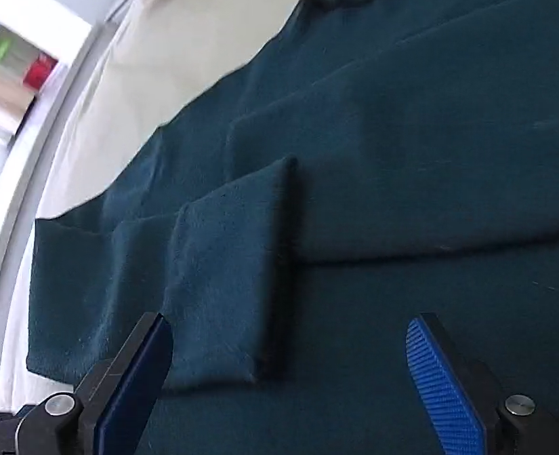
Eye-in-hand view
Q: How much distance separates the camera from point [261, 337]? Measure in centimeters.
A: 16.2 centimeters
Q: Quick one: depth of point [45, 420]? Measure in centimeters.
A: 6.5 centimeters
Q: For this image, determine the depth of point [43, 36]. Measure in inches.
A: 65.8 inches
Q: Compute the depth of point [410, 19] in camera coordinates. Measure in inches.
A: 7.6 inches
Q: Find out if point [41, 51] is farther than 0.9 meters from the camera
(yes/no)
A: Yes
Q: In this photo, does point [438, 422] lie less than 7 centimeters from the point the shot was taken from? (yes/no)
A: No
